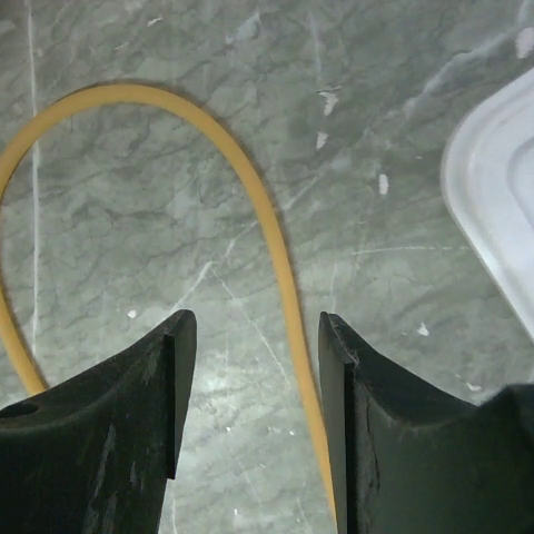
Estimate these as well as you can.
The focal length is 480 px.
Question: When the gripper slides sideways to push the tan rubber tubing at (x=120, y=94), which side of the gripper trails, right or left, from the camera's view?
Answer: Right.

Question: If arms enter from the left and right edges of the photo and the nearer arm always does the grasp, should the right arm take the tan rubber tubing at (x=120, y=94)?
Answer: No.

